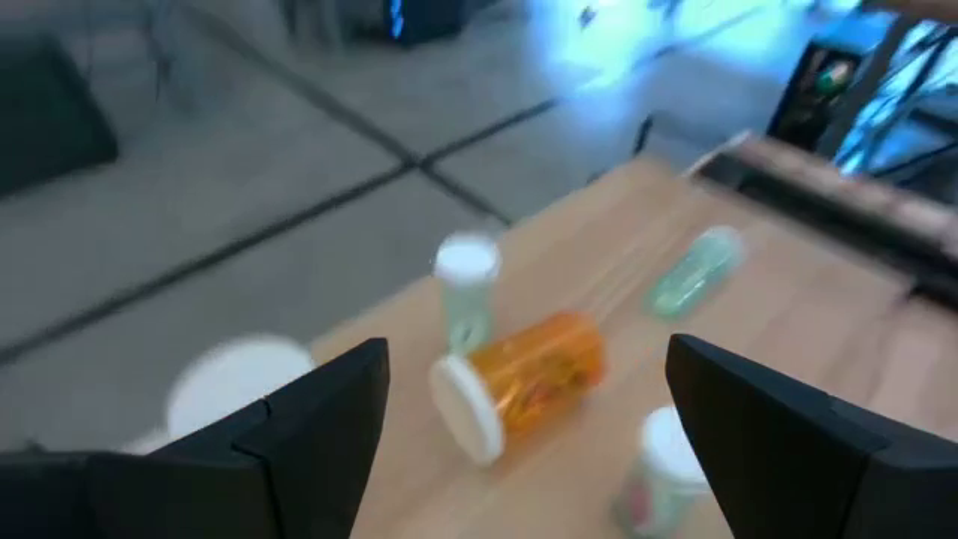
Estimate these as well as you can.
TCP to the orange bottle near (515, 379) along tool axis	7.3 cm.
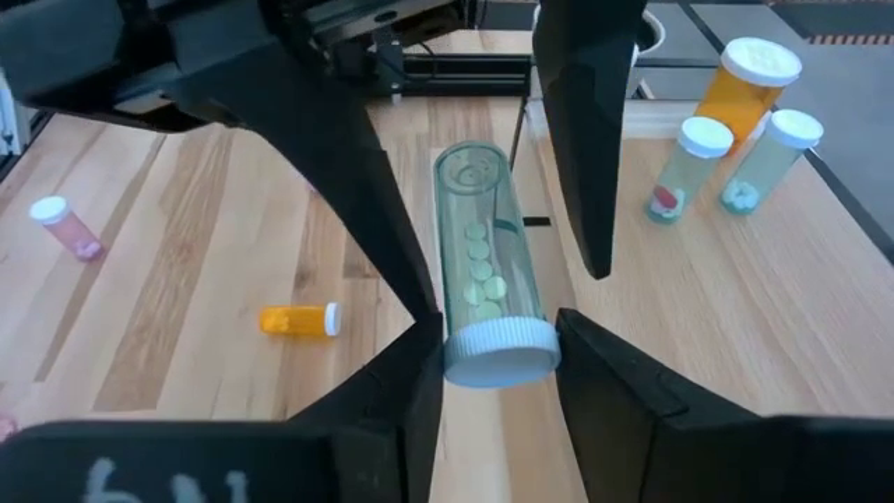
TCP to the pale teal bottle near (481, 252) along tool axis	1.2 cm.
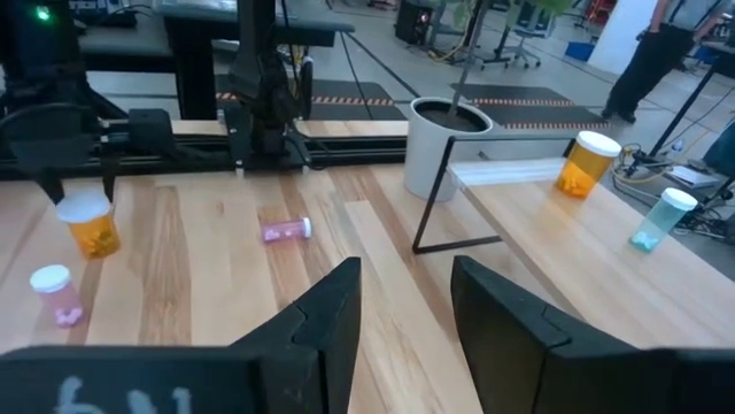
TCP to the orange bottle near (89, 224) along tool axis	26.3 cm.
